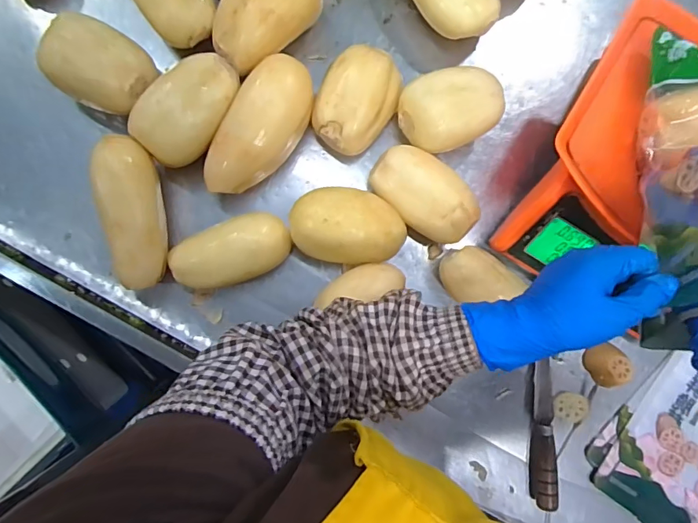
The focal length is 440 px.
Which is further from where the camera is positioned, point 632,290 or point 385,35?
point 385,35

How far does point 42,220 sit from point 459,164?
19.84 inches

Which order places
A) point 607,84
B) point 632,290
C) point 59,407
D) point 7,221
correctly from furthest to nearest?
point 59,407 → point 7,221 → point 607,84 → point 632,290

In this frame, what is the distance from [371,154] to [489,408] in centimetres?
34.2

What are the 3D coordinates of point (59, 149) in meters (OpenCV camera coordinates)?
(-0.352, -0.136, 0.538)

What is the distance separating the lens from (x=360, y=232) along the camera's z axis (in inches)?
18.34

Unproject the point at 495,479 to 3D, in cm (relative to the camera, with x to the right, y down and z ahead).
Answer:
(17.6, 26.3, 53.3)

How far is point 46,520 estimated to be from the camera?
16.0 centimetres

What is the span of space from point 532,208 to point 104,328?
0.485 meters

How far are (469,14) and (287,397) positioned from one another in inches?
17.96

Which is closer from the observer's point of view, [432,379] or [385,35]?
[432,379]

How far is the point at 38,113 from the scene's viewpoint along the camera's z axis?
1.750ft

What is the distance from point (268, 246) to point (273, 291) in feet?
0.218

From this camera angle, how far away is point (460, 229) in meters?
0.492

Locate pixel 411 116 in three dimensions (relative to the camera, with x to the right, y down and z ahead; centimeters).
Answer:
(6.9, -15.8, 48.3)

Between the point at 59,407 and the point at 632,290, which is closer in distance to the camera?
the point at 632,290

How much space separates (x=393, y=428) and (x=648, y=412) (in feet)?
1.029

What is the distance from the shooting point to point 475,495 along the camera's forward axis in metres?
0.527

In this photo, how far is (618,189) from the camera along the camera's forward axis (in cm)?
42.8

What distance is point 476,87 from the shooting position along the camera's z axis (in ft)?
1.564

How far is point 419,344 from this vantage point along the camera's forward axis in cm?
33.8

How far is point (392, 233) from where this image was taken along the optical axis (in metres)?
0.483

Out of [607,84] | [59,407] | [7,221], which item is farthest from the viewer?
[59,407]
